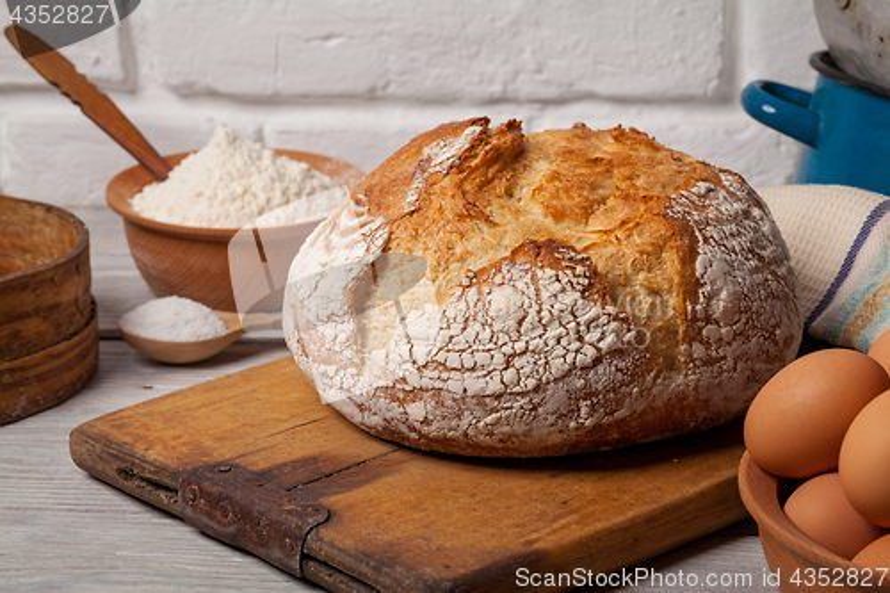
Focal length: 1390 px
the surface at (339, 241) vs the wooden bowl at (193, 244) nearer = surface at (339, 241)
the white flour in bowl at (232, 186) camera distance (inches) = 34
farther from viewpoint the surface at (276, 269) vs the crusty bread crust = surface at (276, 269)
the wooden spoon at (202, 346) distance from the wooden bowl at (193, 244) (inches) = 3
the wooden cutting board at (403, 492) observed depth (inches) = 25
